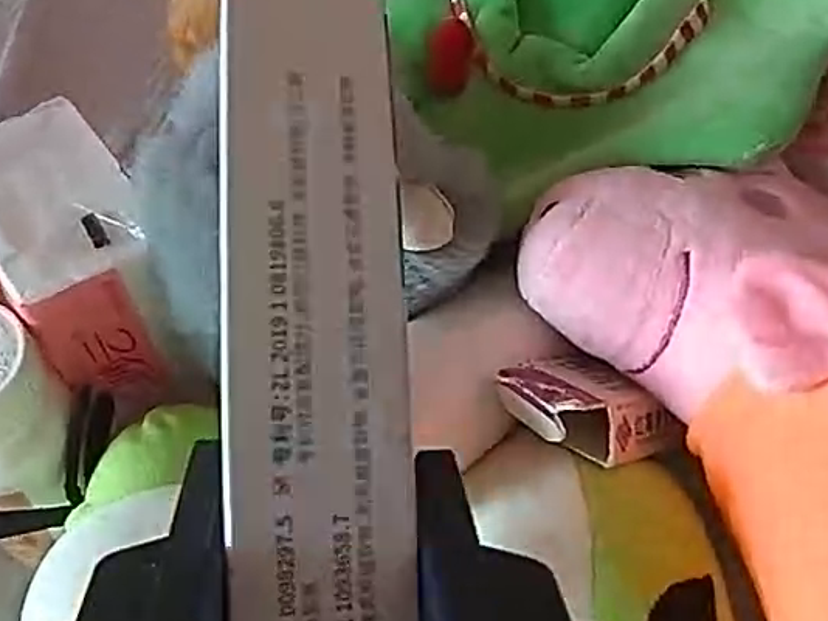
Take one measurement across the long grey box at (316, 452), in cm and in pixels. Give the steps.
Actual size ≈ 2.1 cm
Edges: (223, 456), (412, 449)
Apparent size = √((412 - 223)² + (456 - 449)²) = 189 px
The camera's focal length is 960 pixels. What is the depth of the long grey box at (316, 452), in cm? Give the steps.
Distance from the camera = focal length · actual size / apparent size = 960 · 2.1 / 189 = 10.7 cm
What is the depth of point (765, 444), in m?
0.201
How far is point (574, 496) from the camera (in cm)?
22.6
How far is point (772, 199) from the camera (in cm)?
24.9
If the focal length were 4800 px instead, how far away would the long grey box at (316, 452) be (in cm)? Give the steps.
Distance from the camera = focal length · actual size / apparent size = 4800 · 2.1 / 189 = 53.3 cm
